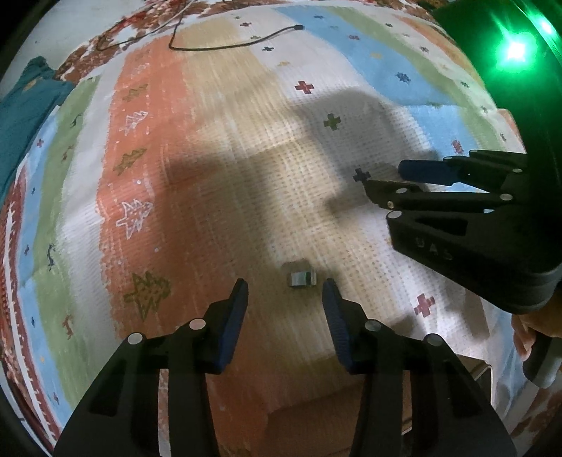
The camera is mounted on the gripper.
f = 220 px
Q: The surface at (361, 163) further away than the surface at (314, 399)? Yes or no?
A: yes
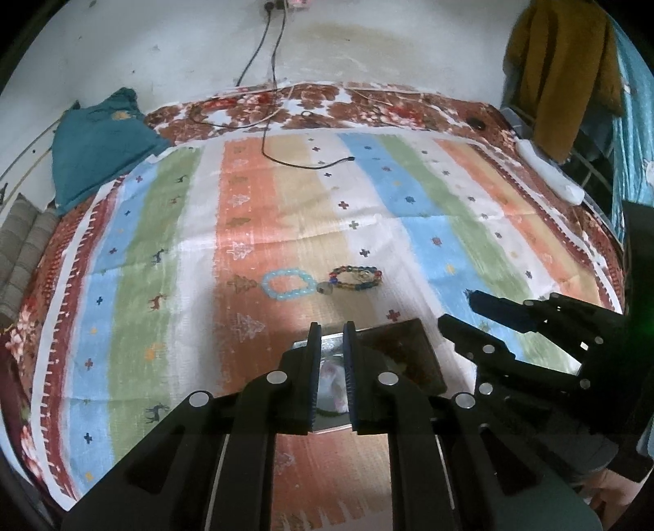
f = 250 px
Q: The surface at (467, 385) further away than the surface at (536, 238)? Yes or no?
A: no
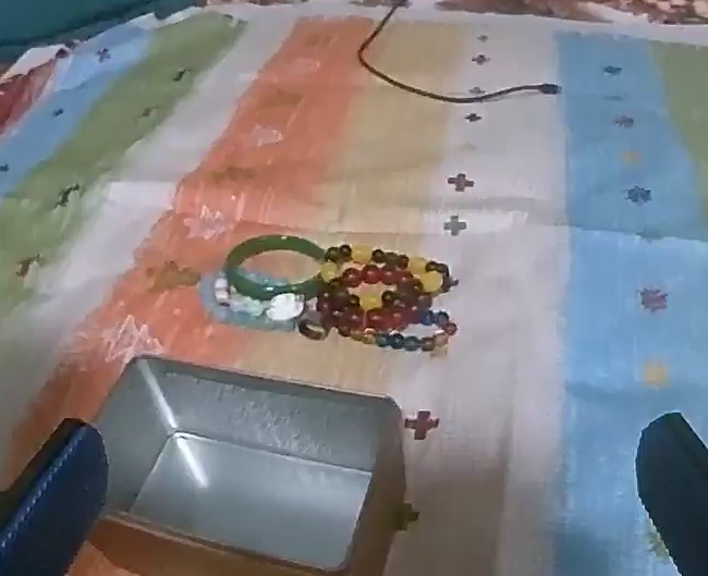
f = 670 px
Q: The surface at (167, 108) further away than the surface at (439, 139)? Yes or no?
A: yes
